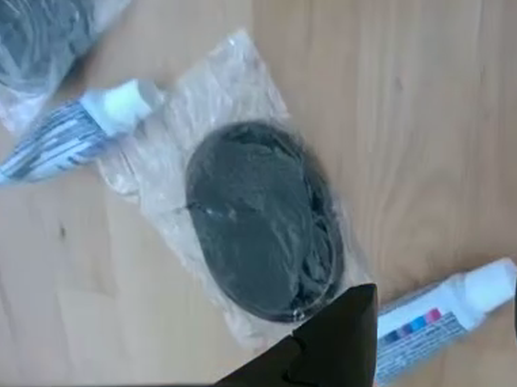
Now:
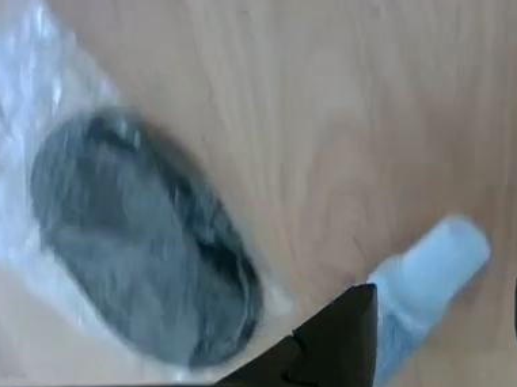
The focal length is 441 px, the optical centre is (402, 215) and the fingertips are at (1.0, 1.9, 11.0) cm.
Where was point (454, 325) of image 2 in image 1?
[490, 330]
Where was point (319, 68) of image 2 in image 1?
[439, 138]
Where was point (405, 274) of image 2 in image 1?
[465, 286]
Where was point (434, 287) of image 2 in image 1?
[484, 300]
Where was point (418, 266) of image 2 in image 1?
[476, 283]
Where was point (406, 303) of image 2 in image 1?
[464, 307]
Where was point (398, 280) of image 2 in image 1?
[460, 289]
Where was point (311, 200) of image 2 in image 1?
[405, 219]
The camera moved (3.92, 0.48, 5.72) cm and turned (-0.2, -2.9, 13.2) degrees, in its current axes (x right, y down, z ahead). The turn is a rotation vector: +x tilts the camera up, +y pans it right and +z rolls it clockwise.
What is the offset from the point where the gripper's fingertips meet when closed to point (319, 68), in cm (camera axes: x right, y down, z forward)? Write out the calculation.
Match in image 1: (439, 138)
Lens distortion: small
Corrected for the turn = (439, 138) rotated by (0.2, 2.9, -13.2) degrees = (443, 127)
Shift in x = 443 - 319 = 124 px
Pixels from centre = 443 - 402 = 41 px
Depth = (focal length * move right - pixels from centre * move ahead) / shift = (441 * 3.92 - 41 * 5.72) / 124 = (1728.72 - 234.52) / 124 = 1494.2 / 124 = 12.1 cm
Right of the camera = (x - centre x) * depth / focal length = (319 - 402) * 12.1 / 441 = -2.3 cm
Down from the camera = (y - centre y) * depth / focal length = (68 - 215) * 12.1 / 441 = -4.0 cm
From the fingertips = (right, down, depth) - fingertips = (-2.3, -4.0, 12.1) - (1.0, 1.9, 11.0) = (-3.3, -5.9, 1.1) cm
Between the fingers? no
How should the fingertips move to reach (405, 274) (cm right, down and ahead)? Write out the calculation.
Match in image 1: (465, 286)
Lens distortion: small
Corrected for the turn = (465, 286) rotated by (0.2, 2.9, -13.2) degrees = (502, 266)
Shift in x = 502 - 405 = 97 px
Pixels from centre = 502 - 402 = 100 px
Depth = (focal length * move right - pixels from centre * move ahead) / shift = (441 * 3.92 - 100 * 5.72) / 97 = (1728.72 - 572) / 97 = 1156.72 / 97 = 11.9 cm
Right of the camera = (x - centre x) * depth / focal length = (405 - 402) * 11.9 / 441 = 0.1 cm
Down from the camera = (y - centre y) * depth / focal length = (274 - 215) * 11.9 / 441 = 1.6 cm
From the fingertips = (right, down, depth) - fingertips = (0.1, 1.6, 11.9) - (1.0, 1.9, 11.0) = (-0.9, -0.3, 0.9) cm
Between the fingers? maybe
